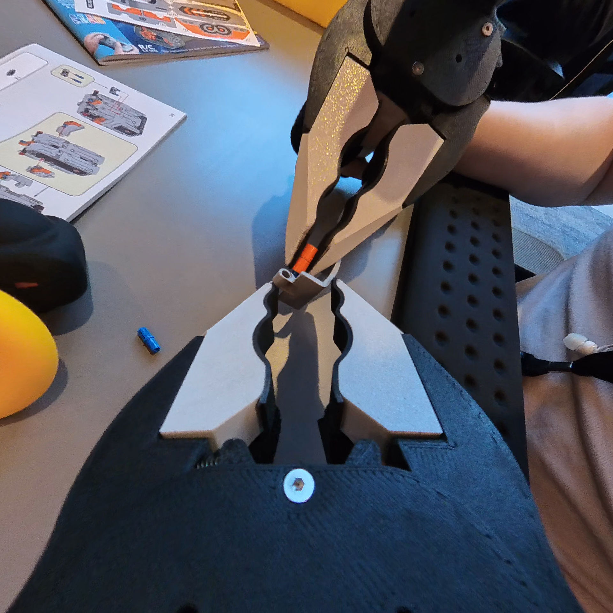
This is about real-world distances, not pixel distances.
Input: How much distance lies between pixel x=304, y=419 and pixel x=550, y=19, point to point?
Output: Best guess: 115.0 centimetres.
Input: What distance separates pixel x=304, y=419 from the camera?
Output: Estimated at 15.0 centimetres.
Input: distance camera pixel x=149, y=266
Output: Roughly 16.1 centimetres.
